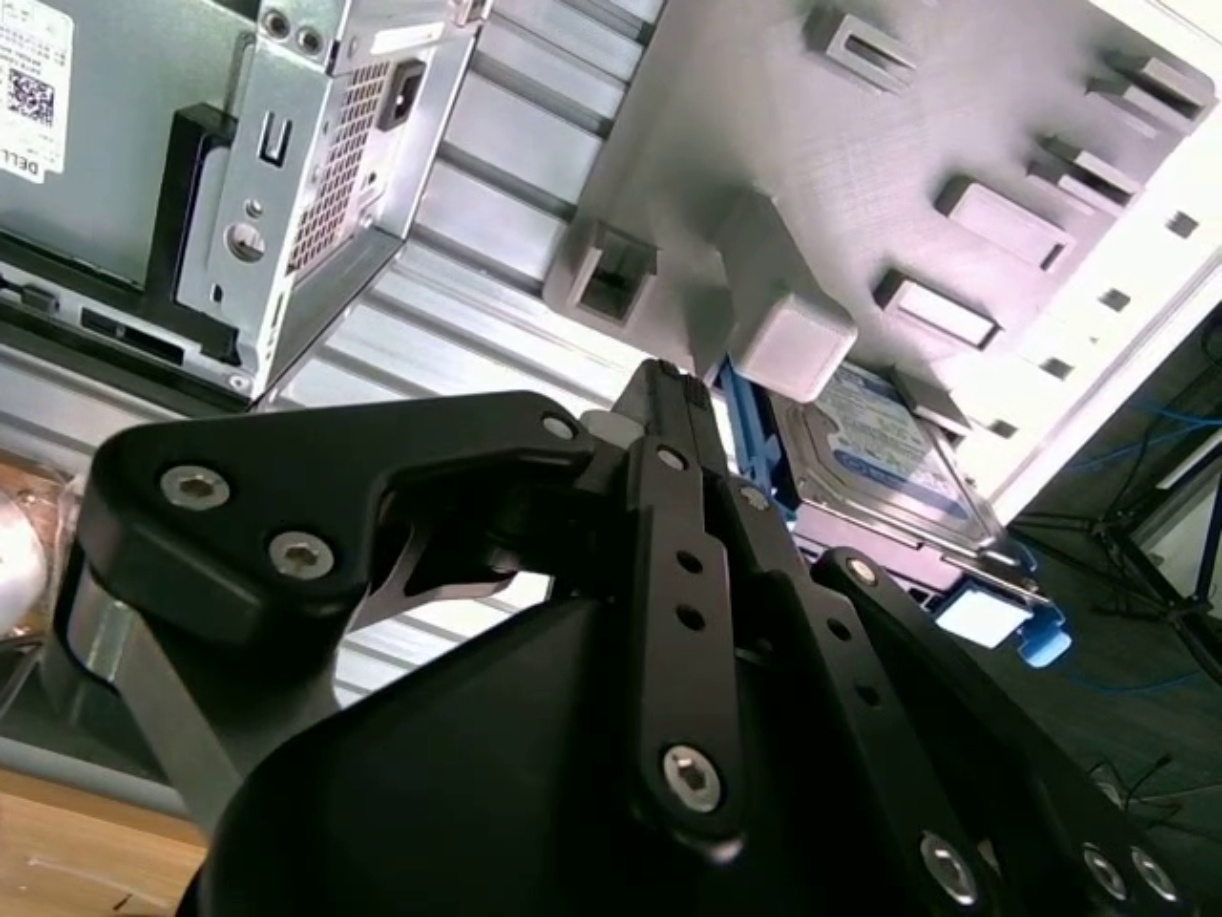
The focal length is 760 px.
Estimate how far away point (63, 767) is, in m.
0.812
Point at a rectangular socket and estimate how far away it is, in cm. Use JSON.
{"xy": [974, 205], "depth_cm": 31.8}
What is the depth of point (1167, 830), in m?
1.890
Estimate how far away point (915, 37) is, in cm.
29.6
